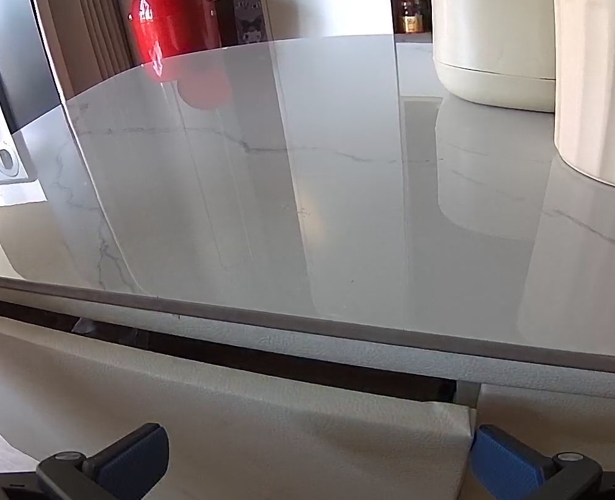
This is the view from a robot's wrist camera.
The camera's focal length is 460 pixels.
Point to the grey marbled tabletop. (312, 178)
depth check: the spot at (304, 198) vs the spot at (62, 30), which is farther the spot at (62, 30)
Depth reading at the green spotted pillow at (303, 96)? can't see any green spotted pillow
